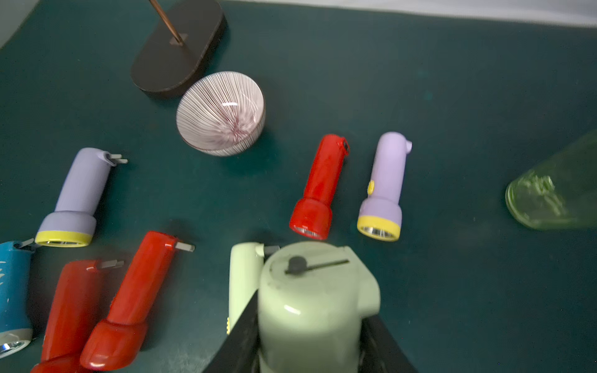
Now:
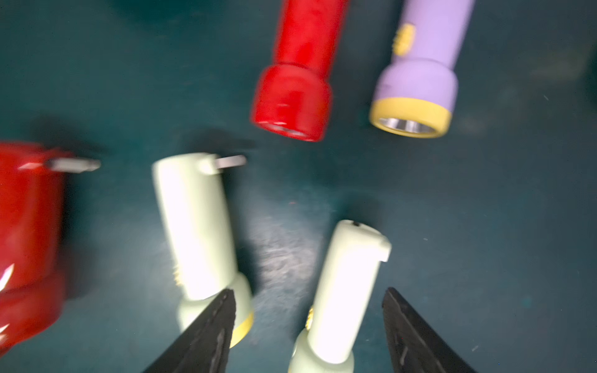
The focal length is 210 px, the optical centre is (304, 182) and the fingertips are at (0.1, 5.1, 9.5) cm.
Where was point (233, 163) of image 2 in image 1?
[273, 250]
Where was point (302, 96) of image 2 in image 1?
[316, 214]
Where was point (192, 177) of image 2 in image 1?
[250, 256]
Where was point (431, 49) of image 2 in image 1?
[384, 193]
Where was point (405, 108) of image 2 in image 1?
[376, 222]
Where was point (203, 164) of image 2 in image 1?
[258, 249]
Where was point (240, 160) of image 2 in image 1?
[277, 249]
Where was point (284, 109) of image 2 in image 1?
[306, 220]
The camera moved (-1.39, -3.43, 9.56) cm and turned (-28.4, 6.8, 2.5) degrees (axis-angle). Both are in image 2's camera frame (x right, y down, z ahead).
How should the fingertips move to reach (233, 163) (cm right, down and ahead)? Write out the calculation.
Same point in image 1: (273, 250)
Lens distortion: small, but non-square pixels can throw off triangulation
Estimated depth ≈ 15.0 cm
Right of the camera = (x − centre x) × depth / focal length = (233 − 304) × 15.0 / 210 = -5.1 cm
Down from the camera = (y − centre y) × depth / focal length = (163 − 182) × 15.0 / 210 = -1.4 cm
From the fingertips = (right, down, depth) − fingertips = (-5.1, -1.4, 15.0) − (0.1, 5.1, 9.5) = (-5.2, -6.5, 5.5) cm
Between the fingers? no
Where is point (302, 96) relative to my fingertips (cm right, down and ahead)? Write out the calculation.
Same point in image 1: (316, 214)
Lens distortion: small, but non-square pixels can throw off triangulation
Estimated depth ≈ 12.0 cm
Right of the camera ≈ -0.1 cm
Down from the camera ≈ -4.6 cm
From the fingertips = (right, down, depth) − fingertips = (-0.1, -4.6, 12.0) − (0.1, 5.1, 9.5) = (-0.2, -9.7, 2.5) cm
Between the fingers? no
